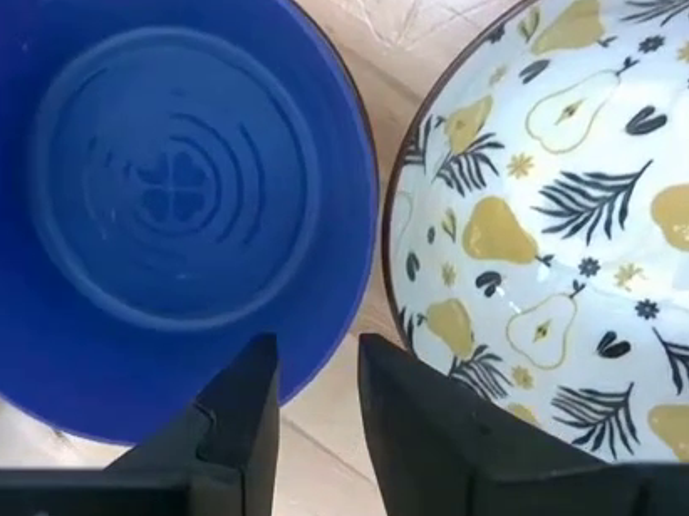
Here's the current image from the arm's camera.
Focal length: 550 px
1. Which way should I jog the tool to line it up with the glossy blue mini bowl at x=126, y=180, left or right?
left
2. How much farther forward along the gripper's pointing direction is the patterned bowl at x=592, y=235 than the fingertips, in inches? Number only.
2
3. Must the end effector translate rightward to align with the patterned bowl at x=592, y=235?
yes
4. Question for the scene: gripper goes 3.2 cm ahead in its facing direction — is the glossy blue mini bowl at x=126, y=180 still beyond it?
yes
